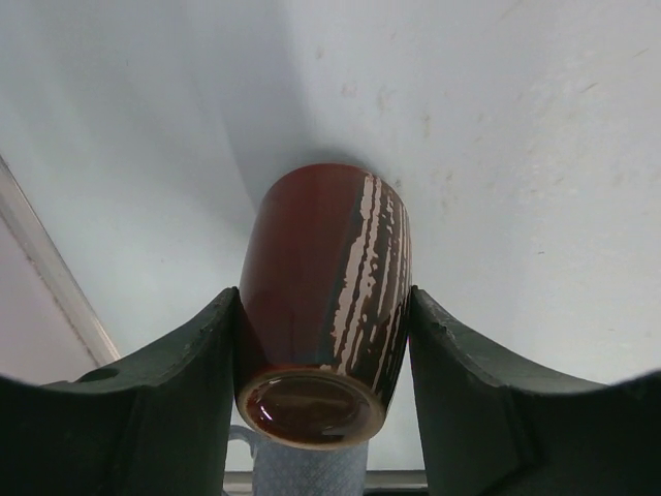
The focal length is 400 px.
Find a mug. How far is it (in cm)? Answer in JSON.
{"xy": [324, 288], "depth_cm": 11.6}
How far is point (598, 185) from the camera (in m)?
0.168
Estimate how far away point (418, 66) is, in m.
0.146
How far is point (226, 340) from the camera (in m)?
0.110
